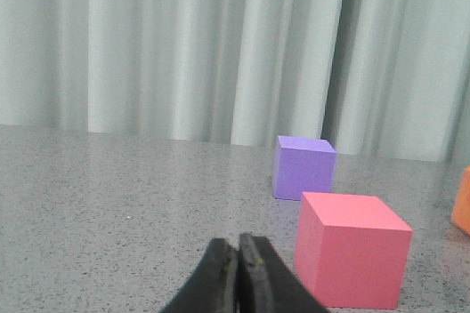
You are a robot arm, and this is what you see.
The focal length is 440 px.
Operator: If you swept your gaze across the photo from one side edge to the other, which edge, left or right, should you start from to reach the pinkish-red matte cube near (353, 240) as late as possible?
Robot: left
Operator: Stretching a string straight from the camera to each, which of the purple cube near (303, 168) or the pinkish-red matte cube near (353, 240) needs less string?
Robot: the pinkish-red matte cube
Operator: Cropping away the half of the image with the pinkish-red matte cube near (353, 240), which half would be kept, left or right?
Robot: left
